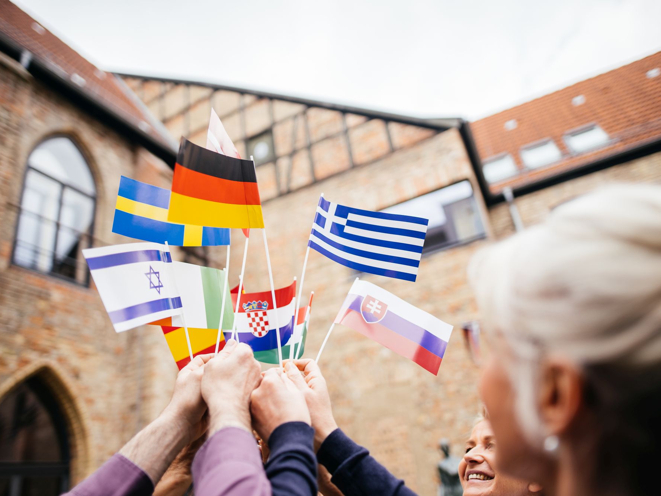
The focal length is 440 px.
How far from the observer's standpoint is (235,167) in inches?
77.5

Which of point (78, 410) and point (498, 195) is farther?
point (498, 195)

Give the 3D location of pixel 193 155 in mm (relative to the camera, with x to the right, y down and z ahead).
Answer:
(-582, -391, 1839)

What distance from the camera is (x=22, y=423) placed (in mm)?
5904

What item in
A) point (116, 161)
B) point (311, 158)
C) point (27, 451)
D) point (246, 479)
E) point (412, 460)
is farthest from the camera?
point (311, 158)

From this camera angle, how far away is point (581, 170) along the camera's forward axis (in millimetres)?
9429

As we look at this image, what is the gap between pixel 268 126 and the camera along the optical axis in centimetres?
1059

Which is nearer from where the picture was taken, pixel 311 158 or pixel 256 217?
pixel 256 217

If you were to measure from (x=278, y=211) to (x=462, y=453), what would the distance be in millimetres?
5903

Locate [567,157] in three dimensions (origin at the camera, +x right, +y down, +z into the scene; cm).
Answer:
(570, -218, 1069)

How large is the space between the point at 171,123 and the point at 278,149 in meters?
3.66

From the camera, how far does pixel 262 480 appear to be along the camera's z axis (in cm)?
87

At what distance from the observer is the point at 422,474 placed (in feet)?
22.7

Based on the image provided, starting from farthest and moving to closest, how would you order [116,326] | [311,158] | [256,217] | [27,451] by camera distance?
1. [311,158]
2. [27,451]
3. [256,217]
4. [116,326]

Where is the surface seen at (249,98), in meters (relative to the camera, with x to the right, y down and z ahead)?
(-2.09, -3.84, 11.20)

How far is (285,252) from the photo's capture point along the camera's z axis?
9.36m

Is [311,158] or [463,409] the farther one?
[311,158]

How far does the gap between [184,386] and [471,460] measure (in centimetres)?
125

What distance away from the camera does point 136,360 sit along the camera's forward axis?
296 inches

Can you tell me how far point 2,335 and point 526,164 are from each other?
1232 centimetres

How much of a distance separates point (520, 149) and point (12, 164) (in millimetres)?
12145

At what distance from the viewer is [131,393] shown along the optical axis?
7.25 meters

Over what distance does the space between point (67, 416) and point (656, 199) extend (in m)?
7.61
